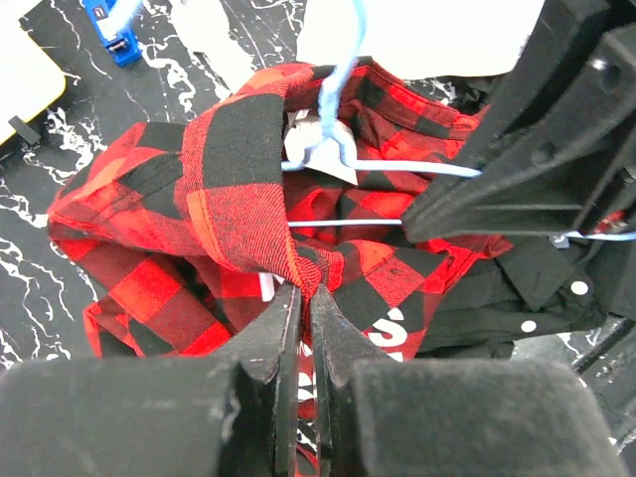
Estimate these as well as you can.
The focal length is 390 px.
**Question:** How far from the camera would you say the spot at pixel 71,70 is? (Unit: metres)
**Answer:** About 0.453 metres.

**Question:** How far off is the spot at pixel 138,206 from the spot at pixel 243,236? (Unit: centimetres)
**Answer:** About 7.2 centimetres.

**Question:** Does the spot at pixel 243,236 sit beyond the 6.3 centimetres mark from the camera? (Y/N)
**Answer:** Y.

